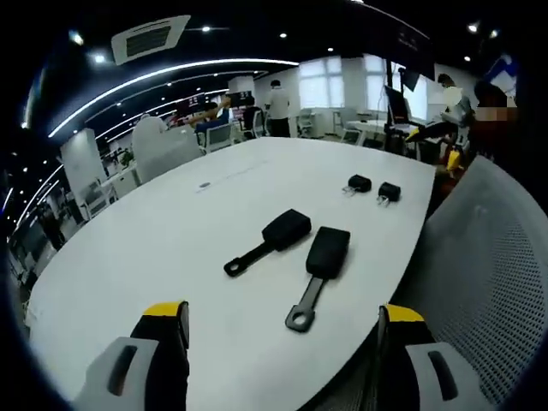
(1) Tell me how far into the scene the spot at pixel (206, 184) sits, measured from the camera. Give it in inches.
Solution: Roughly 20.8 in from the viewpoint.
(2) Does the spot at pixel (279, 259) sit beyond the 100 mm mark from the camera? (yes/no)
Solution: Yes
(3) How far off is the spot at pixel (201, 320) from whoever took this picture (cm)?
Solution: I'd say 18.6 cm.
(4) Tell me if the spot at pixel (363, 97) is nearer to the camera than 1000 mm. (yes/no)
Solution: No
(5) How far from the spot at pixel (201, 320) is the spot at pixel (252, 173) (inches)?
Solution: About 18.0 in, straight-line.
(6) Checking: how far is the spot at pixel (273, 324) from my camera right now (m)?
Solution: About 0.182 m from the camera.
